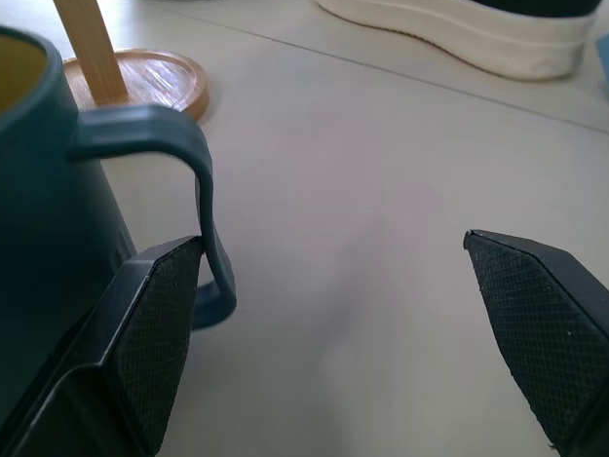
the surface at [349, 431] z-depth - 11.3 cm
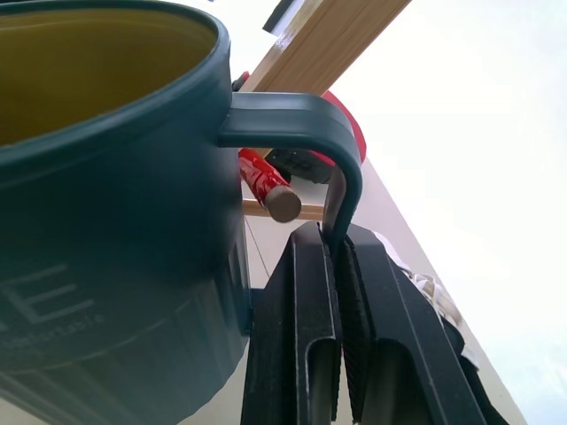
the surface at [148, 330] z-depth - 7.5 cm
